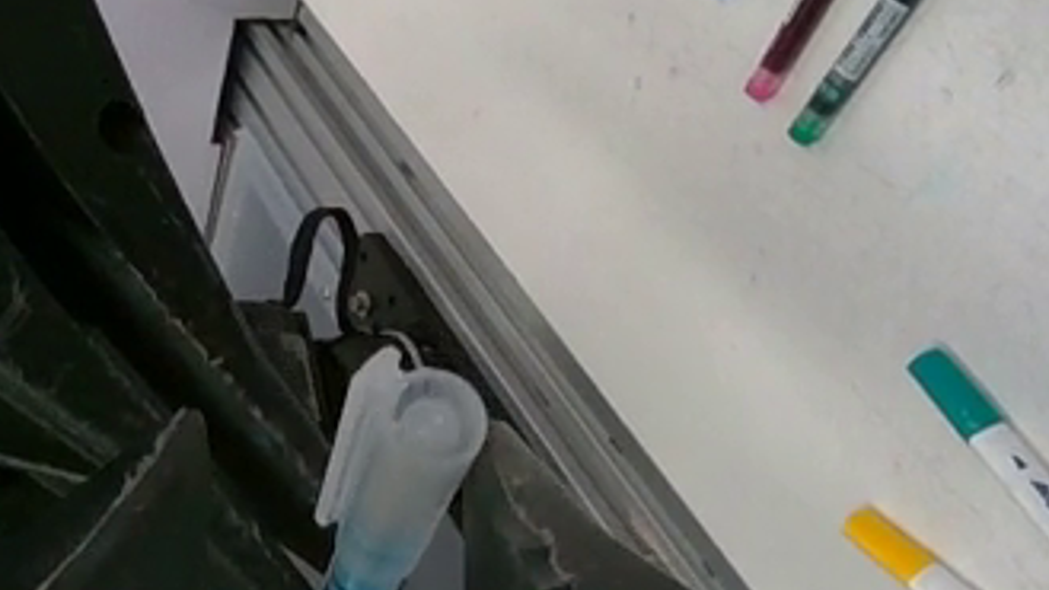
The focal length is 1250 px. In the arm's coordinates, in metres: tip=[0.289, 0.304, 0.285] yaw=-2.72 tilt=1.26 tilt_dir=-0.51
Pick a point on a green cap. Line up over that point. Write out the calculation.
Green cap: pixel (954, 393)
Where the gripper would land: right of the picture
Error right in the picture ≈ -0.112 m
Error up in the picture ≈ -0.015 m
Picture right, in the arm's axes = (cos(yaw), sin(yaw)) = (cos(-2.72), sin(-2.72)) = (-0.912, -0.409)
Picture up, in the arm's axes = (-sin(yaw), cos(yaw)) = (0.409, -0.912)
Move = error right × picture right + error up × picture up = -0.112 × (-0.912, -0.409) + (-0.015) × (0.409, -0.912) = (0.096, 0.059) m
Target = tip + move = (0.289, 0.304) + (0.096, 0.059) = (0.385, 0.363) m
Length of the move = √(0.096² + 0.059²) = 0.113 m
Lined up already (within 0.02 m)? 0.113 ≥ 0.02, so no
